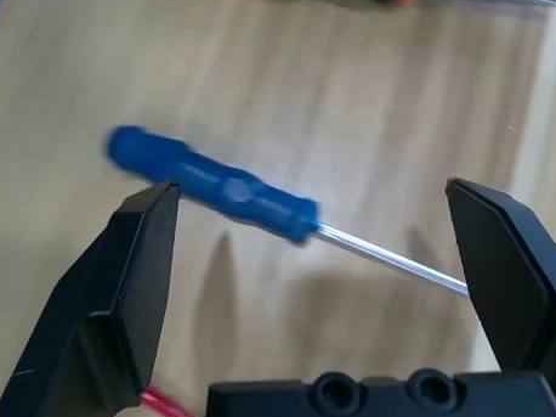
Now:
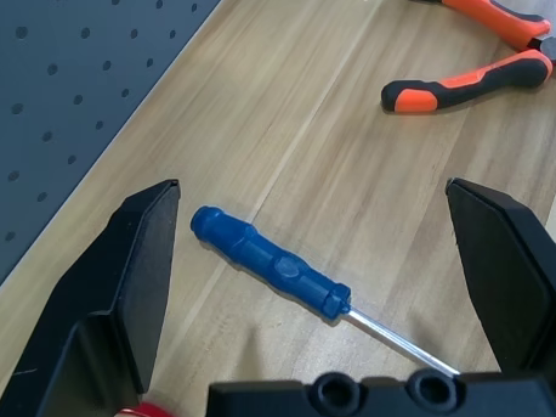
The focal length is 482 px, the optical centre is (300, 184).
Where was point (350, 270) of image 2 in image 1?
[313, 176]
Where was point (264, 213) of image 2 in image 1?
[197, 123]
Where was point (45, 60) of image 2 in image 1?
out of view
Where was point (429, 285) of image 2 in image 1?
[406, 180]
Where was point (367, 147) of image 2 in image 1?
[312, 18]
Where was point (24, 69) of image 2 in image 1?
out of view
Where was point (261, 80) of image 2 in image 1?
out of view
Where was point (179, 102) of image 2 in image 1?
out of view
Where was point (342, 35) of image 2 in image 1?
out of view
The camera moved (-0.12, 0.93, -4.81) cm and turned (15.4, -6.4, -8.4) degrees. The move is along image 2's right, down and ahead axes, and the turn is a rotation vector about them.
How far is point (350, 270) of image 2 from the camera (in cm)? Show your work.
Same point in image 1: (313, 176)
Lens distortion: small
With the camera's turn undone = (313, 176) rotated by (-15.4, 6.4, 8.4) degrees = (360, 315)
Shift in y = 315 - 270 = 45 px
Pixels from centre = 315 - 184 = 131 px
Depth = (focal length * move down - pixels from centre * move ahead) / shift = (482 * 0.93 - 131 * (-4.81)) / 45 = (448.26 - (-630.11)) / 45 = 1078.37 / 45 = 24.0 cm
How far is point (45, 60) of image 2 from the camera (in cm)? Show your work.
Same point in image 1: out of view, so can't triangulate
Estimated depth: about 19.2 cm
